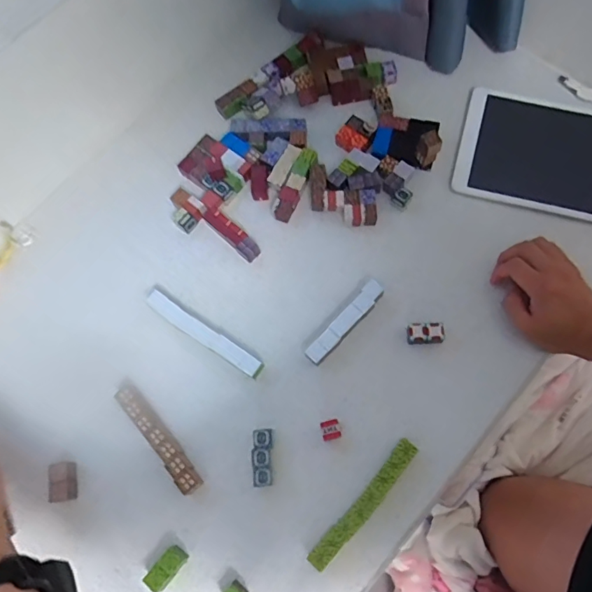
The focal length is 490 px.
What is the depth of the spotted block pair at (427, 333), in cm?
57.3
